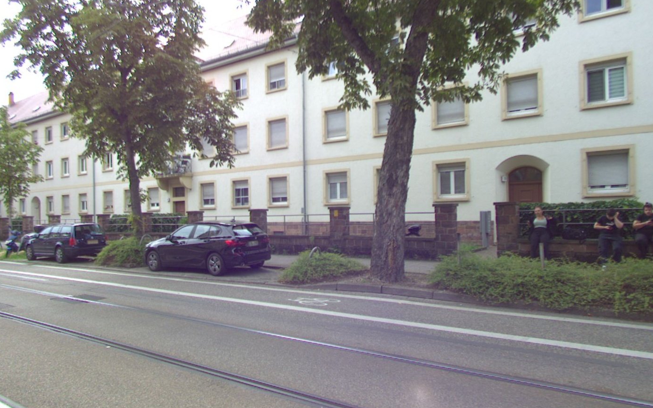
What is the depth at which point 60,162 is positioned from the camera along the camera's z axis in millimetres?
37143

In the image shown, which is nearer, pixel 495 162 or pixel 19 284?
pixel 19 284

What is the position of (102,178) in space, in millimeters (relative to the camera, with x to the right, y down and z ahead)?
(-16902, -1887, 33780)

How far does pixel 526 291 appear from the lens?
807 cm

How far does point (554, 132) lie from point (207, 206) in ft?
61.1

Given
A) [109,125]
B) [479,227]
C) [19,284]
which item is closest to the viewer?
[19,284]

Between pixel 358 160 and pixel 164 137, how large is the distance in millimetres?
9135

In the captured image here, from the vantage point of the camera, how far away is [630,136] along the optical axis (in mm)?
16754

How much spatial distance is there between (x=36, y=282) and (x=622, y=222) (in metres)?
14.5

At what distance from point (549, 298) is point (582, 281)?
79cm

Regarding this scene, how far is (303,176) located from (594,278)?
55.3ft

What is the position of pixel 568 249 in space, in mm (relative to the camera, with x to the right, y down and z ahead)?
(5877, 1093, 12185)

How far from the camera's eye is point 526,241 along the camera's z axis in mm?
12665

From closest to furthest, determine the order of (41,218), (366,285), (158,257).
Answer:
(366,285) → (158,257) → (41,218)

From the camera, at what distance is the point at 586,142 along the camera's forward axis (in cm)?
1743

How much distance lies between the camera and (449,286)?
8.96m

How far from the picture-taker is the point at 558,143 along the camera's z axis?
704 inches

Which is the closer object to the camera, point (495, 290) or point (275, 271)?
point (495, 290)

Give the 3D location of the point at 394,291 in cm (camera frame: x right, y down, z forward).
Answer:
(127, 163, 915)

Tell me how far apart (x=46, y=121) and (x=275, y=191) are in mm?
25623

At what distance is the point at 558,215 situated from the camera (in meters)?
12.8

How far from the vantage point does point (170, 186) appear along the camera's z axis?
29.5 metres

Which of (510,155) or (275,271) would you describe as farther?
(510,155)
